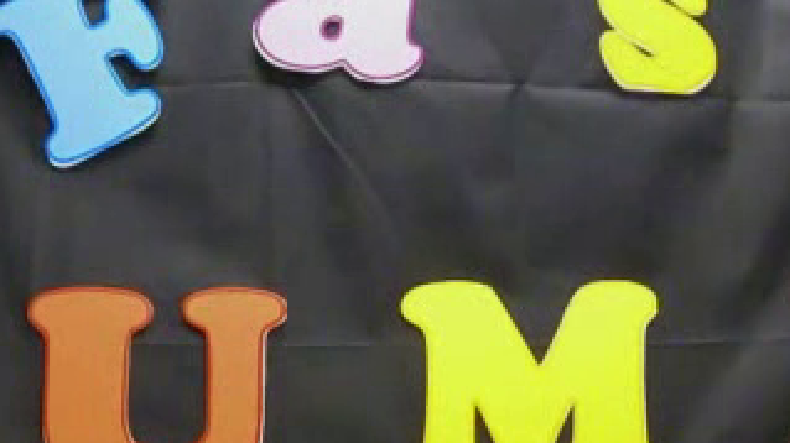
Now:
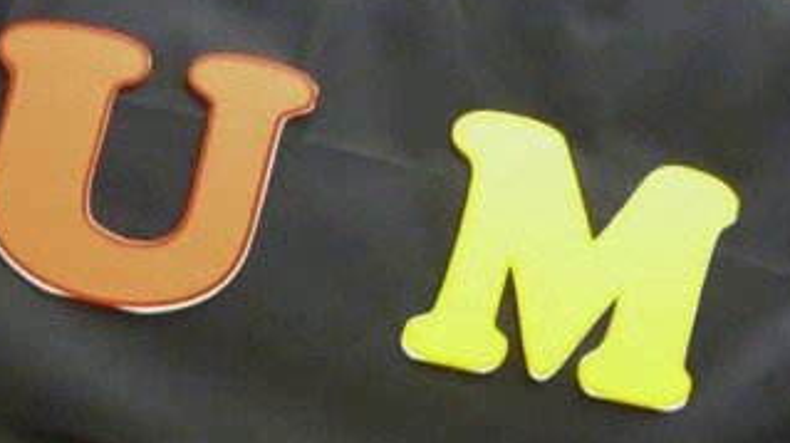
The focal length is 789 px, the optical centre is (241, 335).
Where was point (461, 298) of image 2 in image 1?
[442, 440]
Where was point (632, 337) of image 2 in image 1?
[596, 433]
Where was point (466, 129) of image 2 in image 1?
[412, 304]
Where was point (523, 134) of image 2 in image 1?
[459, 296]
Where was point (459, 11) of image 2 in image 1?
[381, 206]
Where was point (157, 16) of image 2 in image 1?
[147, 267]
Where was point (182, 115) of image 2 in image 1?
[185, 345]
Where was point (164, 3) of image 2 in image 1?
[150, 254]
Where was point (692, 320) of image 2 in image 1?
[643, 405]
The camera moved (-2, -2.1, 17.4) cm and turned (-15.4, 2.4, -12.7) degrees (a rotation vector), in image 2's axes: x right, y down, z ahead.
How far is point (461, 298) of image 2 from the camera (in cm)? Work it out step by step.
Same point in image 1: (442, 440)
Lens distortion: too large to triangulate
Estimated depth ≈ 74.9 cm
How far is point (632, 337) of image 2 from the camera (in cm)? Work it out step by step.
Same point in image 1: (596, 433)
Lens distortion: too large to triangulate
Estimated depth ≈ 74.1 cm
